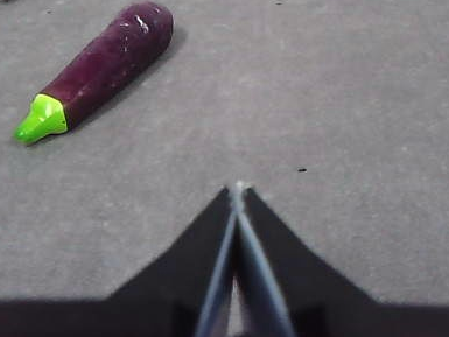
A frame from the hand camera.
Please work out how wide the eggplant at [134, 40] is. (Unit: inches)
The breadth of the eggplant at [134, 40] is about 1.5in.
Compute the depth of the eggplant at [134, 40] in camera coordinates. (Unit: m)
The eggplant at [134, 40] is at a depth of 0.387m.
